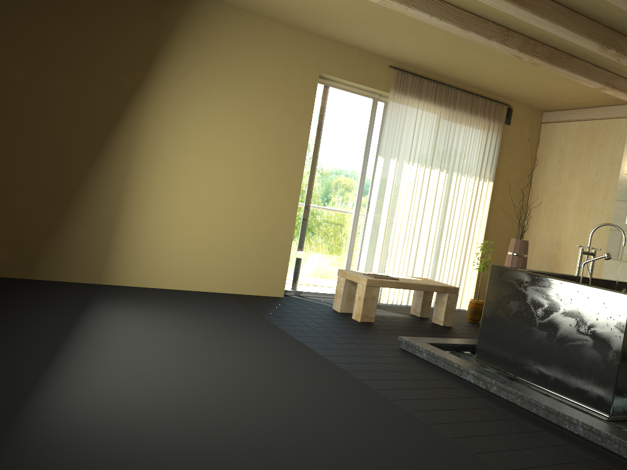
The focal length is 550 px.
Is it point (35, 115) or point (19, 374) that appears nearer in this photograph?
point (19, 374)

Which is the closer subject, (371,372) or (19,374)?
(19,374)

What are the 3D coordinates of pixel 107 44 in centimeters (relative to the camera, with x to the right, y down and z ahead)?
(-173, -160, 463)

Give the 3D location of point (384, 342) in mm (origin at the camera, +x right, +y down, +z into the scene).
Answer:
(554, 841, 4362)

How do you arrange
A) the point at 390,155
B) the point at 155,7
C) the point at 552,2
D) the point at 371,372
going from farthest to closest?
the point at 390,155, the point at 155,7, the point at 552,2, the point at 371,372

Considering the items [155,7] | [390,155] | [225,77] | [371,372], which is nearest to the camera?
[371,372]

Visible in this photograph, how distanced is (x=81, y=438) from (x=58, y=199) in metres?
3.07

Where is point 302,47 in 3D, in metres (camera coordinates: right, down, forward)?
(-0.11, -1.85, 5.46)

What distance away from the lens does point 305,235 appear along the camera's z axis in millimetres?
5917

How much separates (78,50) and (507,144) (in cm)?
498

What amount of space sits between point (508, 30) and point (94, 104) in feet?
11.4

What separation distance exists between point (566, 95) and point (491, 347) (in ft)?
11.9

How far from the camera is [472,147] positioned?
21.6 ft

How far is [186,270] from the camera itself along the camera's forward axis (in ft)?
17.0

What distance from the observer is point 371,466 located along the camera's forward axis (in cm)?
215

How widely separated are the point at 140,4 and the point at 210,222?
1992 millimetres

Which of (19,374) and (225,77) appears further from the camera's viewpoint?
(225,77)

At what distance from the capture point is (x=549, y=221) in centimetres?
686

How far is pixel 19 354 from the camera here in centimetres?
277

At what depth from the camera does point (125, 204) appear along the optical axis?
4.85 m

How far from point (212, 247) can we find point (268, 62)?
6.07 feet

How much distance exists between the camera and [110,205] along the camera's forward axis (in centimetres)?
480

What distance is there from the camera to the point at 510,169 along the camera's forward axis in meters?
6.97
